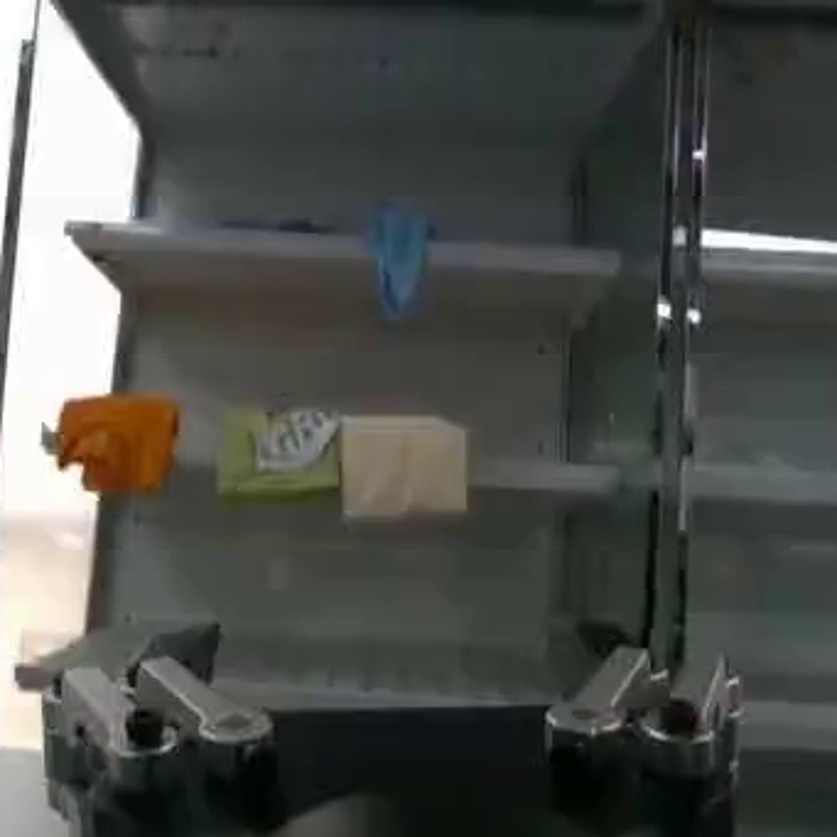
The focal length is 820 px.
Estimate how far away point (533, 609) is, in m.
1.569
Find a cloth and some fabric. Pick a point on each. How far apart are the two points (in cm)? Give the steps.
Cloth: at (401, 452), depth ≈ 123.1 cm
Fabric: at (276, 462), depth ≈ 122.9 cm
Difference across the image ≈ 18.9 cm
Depth difference = 123.1 - 122.9 = 0.2 cm
Distance = √(difference across the image² + depth difference²) = √(18.9² + 0.2²) = 18.9 cm
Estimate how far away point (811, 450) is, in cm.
156.1
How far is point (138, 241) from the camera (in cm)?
131.2
